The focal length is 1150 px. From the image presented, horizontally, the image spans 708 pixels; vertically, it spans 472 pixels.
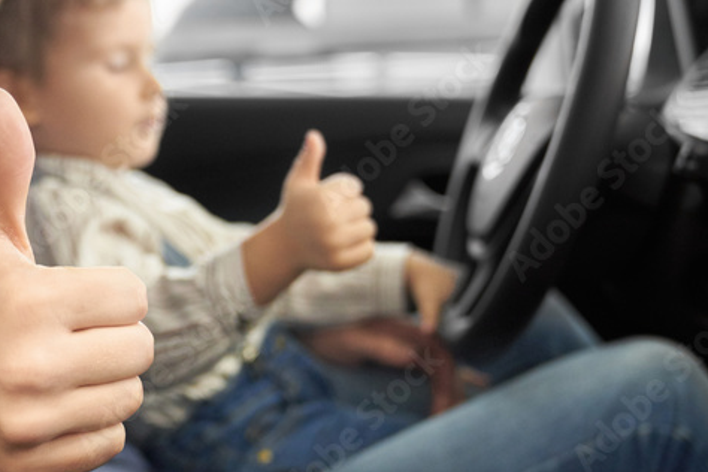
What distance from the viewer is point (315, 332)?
3.94ft

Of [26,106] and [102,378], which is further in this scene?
[26,106]

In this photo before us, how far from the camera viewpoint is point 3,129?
41 centimetres

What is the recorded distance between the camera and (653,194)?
1.09 meters

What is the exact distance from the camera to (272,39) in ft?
6.99

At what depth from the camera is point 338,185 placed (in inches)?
31.9

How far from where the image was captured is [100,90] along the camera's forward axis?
2.93 ft

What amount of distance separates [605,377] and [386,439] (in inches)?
7.8

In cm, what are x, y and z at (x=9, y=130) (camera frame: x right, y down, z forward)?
(-13, -4, 42)

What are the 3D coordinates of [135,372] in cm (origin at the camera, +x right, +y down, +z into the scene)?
(-9, 6, 48)

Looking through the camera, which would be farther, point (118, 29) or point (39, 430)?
point (118, 29)

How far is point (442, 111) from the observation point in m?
1.70

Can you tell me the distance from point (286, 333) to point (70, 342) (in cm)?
73

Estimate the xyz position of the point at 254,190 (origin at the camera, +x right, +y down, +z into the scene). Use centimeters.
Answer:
(-14, -6, 160)

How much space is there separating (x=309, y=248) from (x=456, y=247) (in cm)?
47

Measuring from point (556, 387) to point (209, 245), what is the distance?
0.33 meters

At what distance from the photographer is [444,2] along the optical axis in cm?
583

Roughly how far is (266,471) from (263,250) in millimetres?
275

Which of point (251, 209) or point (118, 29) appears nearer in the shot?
point (118, 29)

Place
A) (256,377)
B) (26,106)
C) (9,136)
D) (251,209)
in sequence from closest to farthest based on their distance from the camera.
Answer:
1. (9,136)
2. (26,106)
3. (256,377)
4. (251,209)

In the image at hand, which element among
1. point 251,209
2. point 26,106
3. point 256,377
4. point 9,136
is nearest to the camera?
point 9,136

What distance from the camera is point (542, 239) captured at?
3.12 feet

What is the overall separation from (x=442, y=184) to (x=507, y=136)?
0.56m
